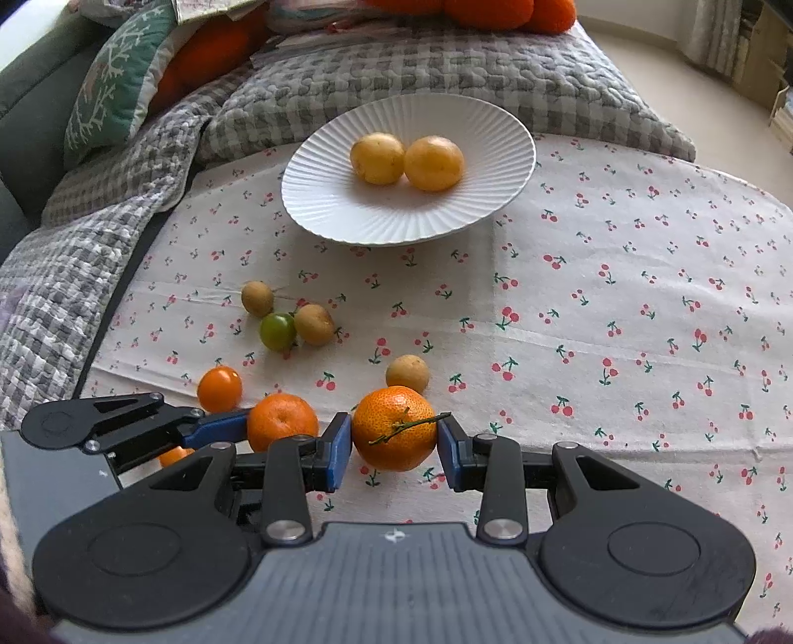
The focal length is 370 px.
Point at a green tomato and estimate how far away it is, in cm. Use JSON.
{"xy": [278, 330], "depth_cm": 24.5}
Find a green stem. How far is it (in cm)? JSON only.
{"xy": [397, 428], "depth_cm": 13.1}
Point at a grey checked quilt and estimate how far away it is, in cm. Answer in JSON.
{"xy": [99, 238], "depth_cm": 32.5}
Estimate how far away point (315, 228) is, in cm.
25.3
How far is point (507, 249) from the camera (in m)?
0.259
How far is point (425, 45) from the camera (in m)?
0.338
